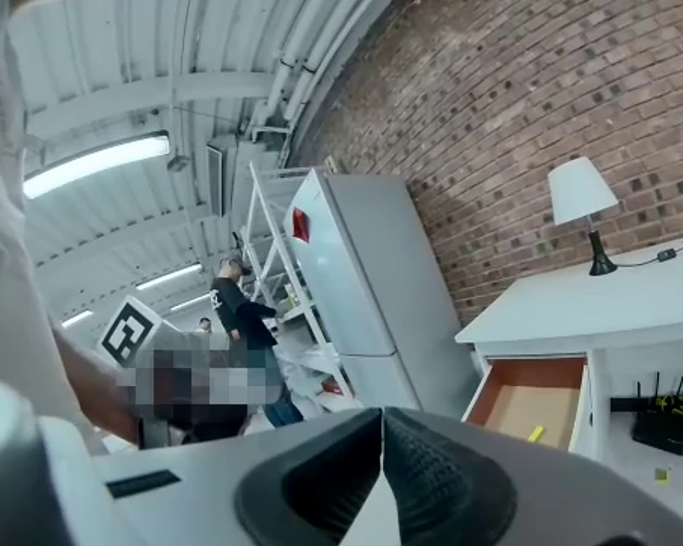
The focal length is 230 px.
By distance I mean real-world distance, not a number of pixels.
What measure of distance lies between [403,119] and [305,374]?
7.539ft

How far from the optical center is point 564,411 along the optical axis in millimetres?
344

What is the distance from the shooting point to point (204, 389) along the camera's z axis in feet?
0.61

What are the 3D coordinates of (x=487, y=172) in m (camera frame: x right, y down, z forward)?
(0.660, -0.494, 0.891)

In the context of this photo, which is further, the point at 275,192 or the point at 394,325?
the point at 275,192

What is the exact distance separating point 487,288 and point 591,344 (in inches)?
30.50

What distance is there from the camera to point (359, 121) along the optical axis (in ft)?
4.92

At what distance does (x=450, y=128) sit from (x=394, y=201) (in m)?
0.48

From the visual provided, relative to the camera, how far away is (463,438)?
0.06 m

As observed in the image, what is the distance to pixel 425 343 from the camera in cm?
100.7

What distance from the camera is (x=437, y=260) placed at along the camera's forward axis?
127.8 centimetres

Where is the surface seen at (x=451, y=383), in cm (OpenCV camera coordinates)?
(56.6, 58.6, 101.4)

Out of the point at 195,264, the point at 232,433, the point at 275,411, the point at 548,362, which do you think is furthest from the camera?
the point at 195,264

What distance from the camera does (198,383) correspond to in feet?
0.61

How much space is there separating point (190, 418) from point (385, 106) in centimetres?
166.9

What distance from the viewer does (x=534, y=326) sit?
0.42 m

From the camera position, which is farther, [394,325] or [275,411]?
[275,411]

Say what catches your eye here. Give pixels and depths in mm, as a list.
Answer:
- open wooden drawer (514, 406): 474 mm
- yellow-handled screwdriver (535, 433): 351 mm
